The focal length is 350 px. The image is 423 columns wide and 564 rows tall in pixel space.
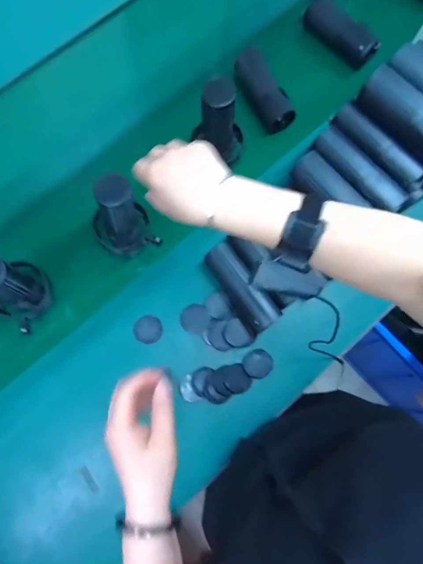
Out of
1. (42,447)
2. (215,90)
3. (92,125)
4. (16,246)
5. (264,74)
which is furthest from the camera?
(92,125)

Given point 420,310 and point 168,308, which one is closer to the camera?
point 420,310

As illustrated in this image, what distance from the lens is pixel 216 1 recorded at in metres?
0.998

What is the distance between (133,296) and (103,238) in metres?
0.133

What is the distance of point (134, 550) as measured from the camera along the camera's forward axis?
289 millimetres

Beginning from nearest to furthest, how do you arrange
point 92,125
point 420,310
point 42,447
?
1. point 420,310
2. point 42,447
3. point 92,125

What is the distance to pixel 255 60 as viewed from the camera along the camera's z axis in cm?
73.5

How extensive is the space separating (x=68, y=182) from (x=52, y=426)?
60.3cm

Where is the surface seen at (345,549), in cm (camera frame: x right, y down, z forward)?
(7.8, 15.7, 19.8)

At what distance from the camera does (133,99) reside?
961 mm

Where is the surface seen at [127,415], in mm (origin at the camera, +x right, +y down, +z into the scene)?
(-79, 125, 314)

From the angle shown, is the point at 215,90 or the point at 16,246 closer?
the point at 215,90

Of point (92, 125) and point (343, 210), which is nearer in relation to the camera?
point (343, 210)

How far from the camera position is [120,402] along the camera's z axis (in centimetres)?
31.9

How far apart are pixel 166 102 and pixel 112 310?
2.009 feet

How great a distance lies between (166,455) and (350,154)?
49.6cm

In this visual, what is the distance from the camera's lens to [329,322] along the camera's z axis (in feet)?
2.040

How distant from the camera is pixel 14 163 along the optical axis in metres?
0.846

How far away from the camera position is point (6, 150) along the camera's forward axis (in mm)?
834

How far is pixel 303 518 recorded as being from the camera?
231mm

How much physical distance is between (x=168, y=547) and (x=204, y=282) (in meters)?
0.455

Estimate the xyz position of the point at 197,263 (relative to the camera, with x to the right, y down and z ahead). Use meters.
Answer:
(-0.028, -0.033, 0.682)

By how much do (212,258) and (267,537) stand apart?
43.8 centimetres
